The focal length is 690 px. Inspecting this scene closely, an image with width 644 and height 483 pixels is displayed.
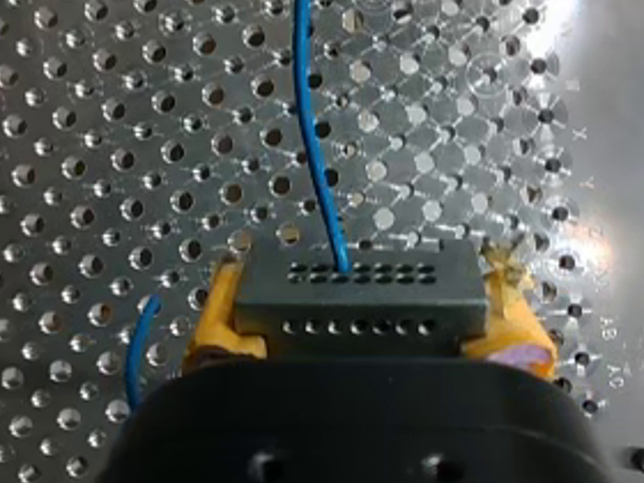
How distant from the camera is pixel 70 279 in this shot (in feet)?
0.94

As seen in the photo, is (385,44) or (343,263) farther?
(385,44)

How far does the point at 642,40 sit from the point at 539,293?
11.1 cm

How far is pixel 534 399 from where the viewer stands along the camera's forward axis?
83 millimetres

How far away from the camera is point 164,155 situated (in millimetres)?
284

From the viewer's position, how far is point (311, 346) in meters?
0.12

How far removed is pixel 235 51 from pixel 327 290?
0.19 meters

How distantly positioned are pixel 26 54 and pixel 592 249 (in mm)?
242

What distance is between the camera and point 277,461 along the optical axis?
76mm

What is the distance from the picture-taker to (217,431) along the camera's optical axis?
0.257 feet

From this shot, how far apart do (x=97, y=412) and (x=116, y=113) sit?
0.12 meters

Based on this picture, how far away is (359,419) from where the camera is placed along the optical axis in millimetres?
79

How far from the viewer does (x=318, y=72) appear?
281 mm

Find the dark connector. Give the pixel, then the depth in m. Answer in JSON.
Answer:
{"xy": [357, 286], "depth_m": 0.119}

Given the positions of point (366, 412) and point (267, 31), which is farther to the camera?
point (267, 31)

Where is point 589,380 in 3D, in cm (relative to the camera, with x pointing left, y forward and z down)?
(-11.1, 27.9, 5.7)

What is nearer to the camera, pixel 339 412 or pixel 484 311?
pixel 339 412

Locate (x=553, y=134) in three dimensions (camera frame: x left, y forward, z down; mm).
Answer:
(-94, 277, -44)

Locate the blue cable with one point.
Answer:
[307, 111]
